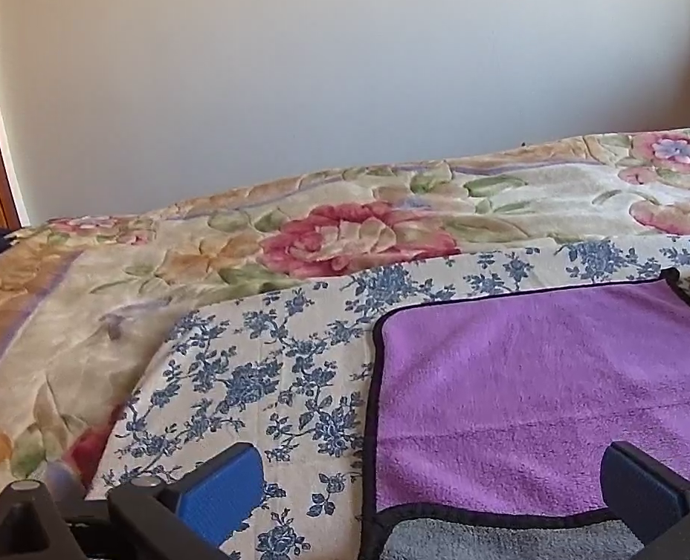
> Depth check: which is nearer the camera, the spot at pixel (160, 90) or the floral bedspread near (356, 229)?
The floral bedspread near (356, 229)
> Estimate how far from the lens the towel near (572, 378) is. Answer in meters.
Approx. 0.35m
> Roughly how far is the floral bedspread near (356, 229) from the towel near (572, 378) in the actual scene, in meters?
Approx. 0.46m
> Between the spot at pixel (335, 90) and the blue-flowered cloth near (274, 370), which is nearer the lens?
The blue-flowered cloth near (274, 370)
> In terms of depth, which comes first from the camera: the spot at pixel (55, 255) or the spot at pixel (508, 61)?
The spot at pixel (55, 255)
> Give me the depth of the spot at pixel (454, 41). Answer in meters.
Approx. 1.53m
> depth from camera for the spot at pixel (79, 35)
Answer in meters.
Approx. 1.50m
> What is the true 3D distance from the spot at pixel (55, 255) to the blue-flowered cloth near (274, 370), in meters?
Approx. 0.53m
